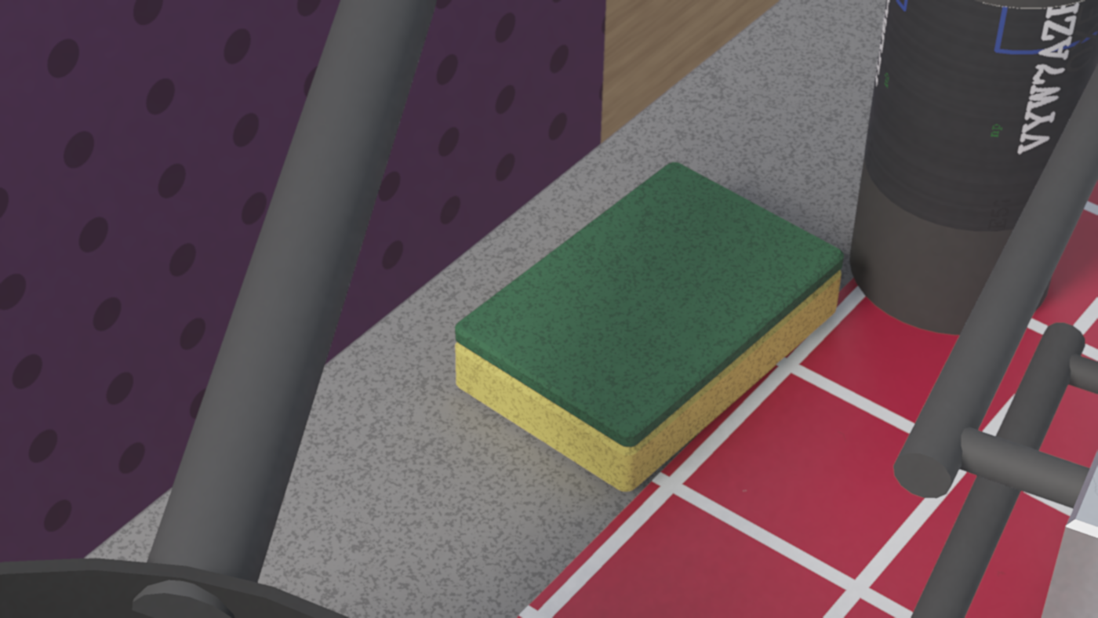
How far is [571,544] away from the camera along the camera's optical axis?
1.863ft

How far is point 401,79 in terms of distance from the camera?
49.3cm

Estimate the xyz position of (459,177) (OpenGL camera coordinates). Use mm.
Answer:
(-49, 72, -1182)

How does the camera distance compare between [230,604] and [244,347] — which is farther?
[244,347]

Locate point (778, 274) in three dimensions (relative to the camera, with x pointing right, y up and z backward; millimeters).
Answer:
(65, 10, -610)

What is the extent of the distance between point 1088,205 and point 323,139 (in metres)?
0.293

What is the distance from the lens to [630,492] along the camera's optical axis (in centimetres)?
58.1

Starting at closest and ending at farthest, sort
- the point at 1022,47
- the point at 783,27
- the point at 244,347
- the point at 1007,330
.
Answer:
the point at 1007,330
the point at 244,347
the point at 1022,47
the point at 783,27

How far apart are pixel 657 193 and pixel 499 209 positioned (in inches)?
23.72

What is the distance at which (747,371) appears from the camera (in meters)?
0.601

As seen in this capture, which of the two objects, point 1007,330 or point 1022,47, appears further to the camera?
point 1022,47

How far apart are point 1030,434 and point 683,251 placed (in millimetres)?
132

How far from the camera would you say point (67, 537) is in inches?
40.83

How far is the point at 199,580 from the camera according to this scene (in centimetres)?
40.8

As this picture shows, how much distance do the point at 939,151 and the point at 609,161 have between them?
0.131 meters

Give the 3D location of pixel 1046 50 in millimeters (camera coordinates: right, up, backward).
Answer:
(129, 67, -559)

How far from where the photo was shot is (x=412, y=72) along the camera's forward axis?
49.9cm

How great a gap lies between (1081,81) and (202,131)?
0.506m

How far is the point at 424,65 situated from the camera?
3.627 feet

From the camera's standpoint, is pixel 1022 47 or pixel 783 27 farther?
pixel 783 27

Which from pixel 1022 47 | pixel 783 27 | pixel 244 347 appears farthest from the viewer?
pixel 783 27

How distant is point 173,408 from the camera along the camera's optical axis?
106.0 cm

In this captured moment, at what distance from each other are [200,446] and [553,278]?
0.195 meters
